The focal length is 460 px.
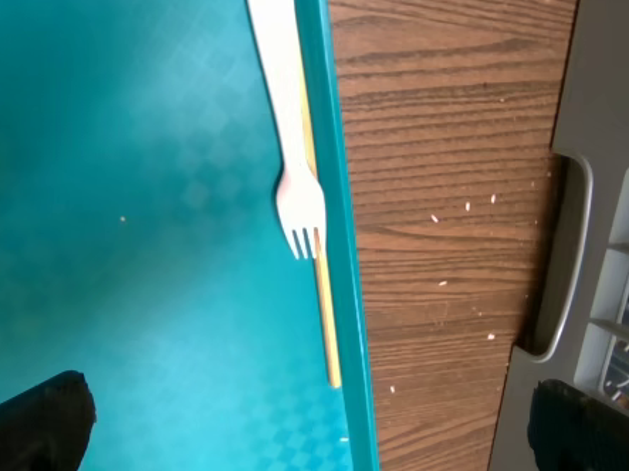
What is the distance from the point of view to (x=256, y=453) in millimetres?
308

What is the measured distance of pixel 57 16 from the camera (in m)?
0.197

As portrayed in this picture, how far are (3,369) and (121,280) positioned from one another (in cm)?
7.5

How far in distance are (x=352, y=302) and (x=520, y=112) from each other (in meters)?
0.162

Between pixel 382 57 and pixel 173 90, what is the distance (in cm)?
11.3

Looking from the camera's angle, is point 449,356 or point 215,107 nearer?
point 215,107

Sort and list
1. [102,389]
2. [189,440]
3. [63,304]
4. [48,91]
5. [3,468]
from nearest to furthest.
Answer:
[3,468], [48,91], [63,304], [102,389], [189,440]

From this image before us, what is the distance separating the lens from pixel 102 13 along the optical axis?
202 millimetres

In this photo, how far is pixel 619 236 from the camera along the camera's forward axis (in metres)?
0.276

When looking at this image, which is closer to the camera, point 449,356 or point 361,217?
point 361,217

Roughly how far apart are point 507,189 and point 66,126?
265 mm

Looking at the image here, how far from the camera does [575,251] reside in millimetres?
301

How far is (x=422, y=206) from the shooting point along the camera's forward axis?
11.55 inches

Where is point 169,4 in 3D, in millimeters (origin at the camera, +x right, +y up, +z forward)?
(-66, 105, 209)

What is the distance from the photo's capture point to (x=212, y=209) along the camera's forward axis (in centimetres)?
24.5

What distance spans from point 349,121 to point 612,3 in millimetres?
168

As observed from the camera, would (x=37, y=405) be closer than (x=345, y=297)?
Yes

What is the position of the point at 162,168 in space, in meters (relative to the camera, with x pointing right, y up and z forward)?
(-0.076, 0.034, 0.231)

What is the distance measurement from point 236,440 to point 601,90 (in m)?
0.314

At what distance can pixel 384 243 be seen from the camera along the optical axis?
29.2cm

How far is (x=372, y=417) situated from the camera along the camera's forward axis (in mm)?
316

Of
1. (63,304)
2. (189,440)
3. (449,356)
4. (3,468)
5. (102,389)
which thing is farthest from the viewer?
(449,356)

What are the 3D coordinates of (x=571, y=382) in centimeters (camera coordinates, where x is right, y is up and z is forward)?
(17.6, -10.1, 31.4)
